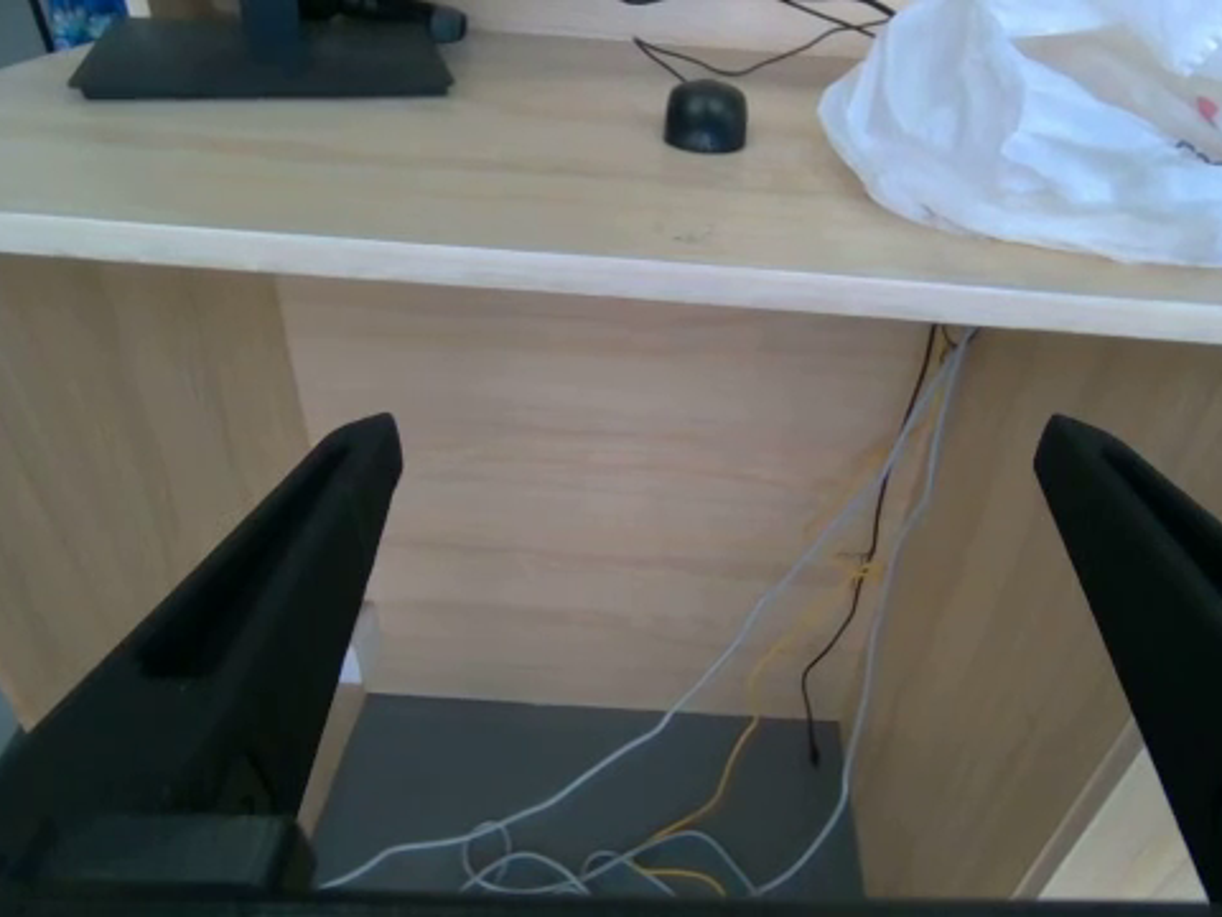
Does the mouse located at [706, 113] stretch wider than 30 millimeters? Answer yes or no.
Yes.

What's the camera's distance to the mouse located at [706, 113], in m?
0.519 meters.

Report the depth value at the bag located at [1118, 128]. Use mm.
347 millimeters.

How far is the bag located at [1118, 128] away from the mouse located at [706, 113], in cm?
25.1 centimeters.

